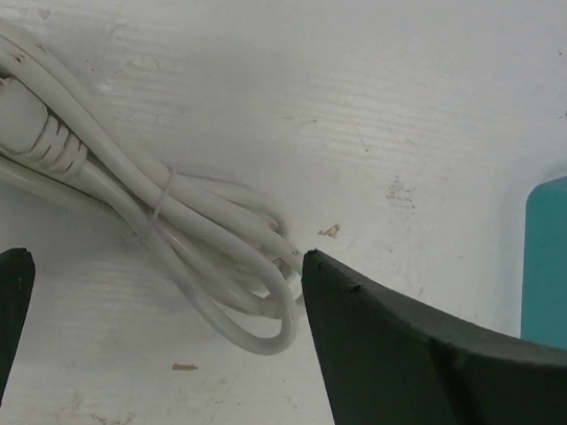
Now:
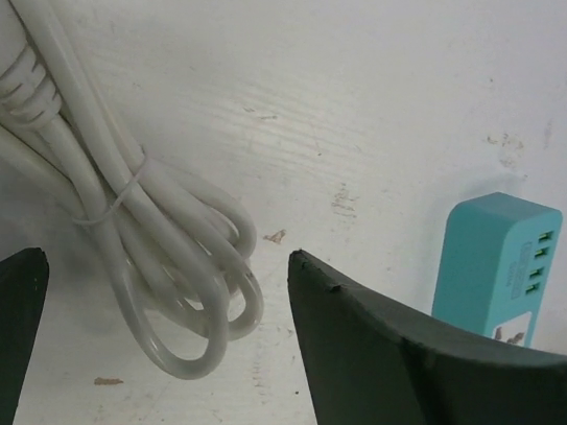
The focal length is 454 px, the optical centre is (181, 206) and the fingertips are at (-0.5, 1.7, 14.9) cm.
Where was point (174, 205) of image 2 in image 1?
[209, 211]
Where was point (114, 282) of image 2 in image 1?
[174, 281]
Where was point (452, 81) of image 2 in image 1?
[511, 62]
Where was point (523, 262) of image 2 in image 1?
out of view
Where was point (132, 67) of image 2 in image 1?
[178, 94]
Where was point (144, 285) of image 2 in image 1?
[201, 280]
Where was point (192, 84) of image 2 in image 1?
[234, 100]
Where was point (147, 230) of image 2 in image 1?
[189, 234]
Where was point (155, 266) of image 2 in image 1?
[206, 264]
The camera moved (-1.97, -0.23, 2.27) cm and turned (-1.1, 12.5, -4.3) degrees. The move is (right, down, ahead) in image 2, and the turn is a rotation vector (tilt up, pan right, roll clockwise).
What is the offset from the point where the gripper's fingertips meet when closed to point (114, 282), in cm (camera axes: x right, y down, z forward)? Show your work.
In image 1: (174, 281)
Lens distortion: small
With the camera's turn undone = (174, 281) rotated by (1.1, -12.5, 4.3) degrees = (68, 270)
Disparity in x = 68 - 114 = -46 px
Pixels from centre = 68 - 181 = -113 px
Depth = (focal length * move right - pixels from centre * move ahead) / disparity = (454 * (-1.97) - (-113) * 2.27) / (-46) = (-894.38 - (-256.51)) / (-46) = -637.87 / (-46) = 13.9 cm
Right of the camera = (x - centre x) * depth / focal length = (114 - 181) * 13.9 / 454 = -2.1 cm
Down from the camera = (y - centre y) * depth / focal length = (282 - 206) * 13.9 / 454 = 2.3 cm
Offset = (right, down, depth) - fingertips = (-2.1, 2.3, 13.9) - (-0.5, 1.7, 14.9) = (-1.6, 0.6, -1.0) cm
Is that point where the fingertips would close? yes
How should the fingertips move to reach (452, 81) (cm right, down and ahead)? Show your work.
In image 1: (511, 62)
Lens distortion: small
With the camera's turn undone = (511, 62) rotated by (1.1, -12.5, 4.3) degrees = (388, 89)
Disparity in x = 388 - 452 = -64 px
Pixels from centre = 388 - 181 = 207 px
Depth = (focal length * move right - pixels from centre * move ahead) / disparity = (454 * (-1.97) - 207 * 2.27) / (-64) = (-894.38 - 469.89) / (-64) = -1364.27 / (-64) = 21.3 cm
Right of the camera: about 12.9 cm
Down from the camera: about -5.9 cm
Offset = (right, down, depth) - fingertips = (12.9, -5.9, 21.3) - (-0.5, 1.7, 14.9) = (13.4, -7.6, 6.4) cm
Is that point where the fingertips would close? no
